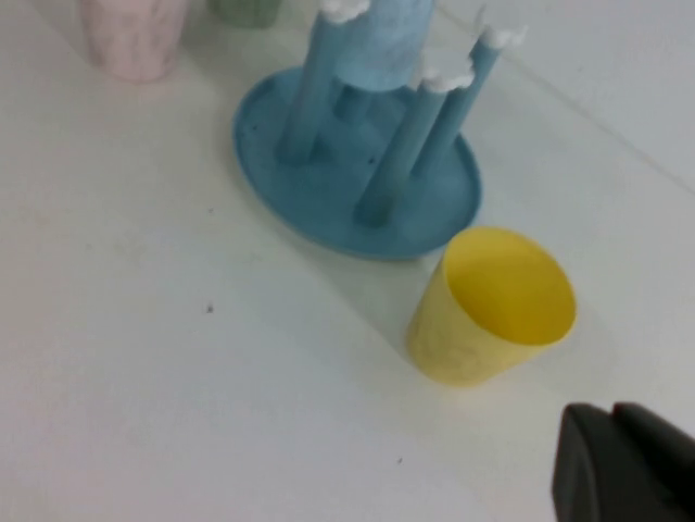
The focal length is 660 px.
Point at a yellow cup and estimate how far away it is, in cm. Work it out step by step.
Pixel: (497, 303)
Opposite edges: (459, 385), (531, 242)
Apparent size = sqrt((531 - 459)^2 + (385 - 242)^2) = 160 px
Real size: about 9.6 cm
Depth = focal length * real size / apparent size = 660 * 9.6 / 160 = 39.6 cm
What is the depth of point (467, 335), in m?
0.345
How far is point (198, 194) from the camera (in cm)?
43.5
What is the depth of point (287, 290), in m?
0.414
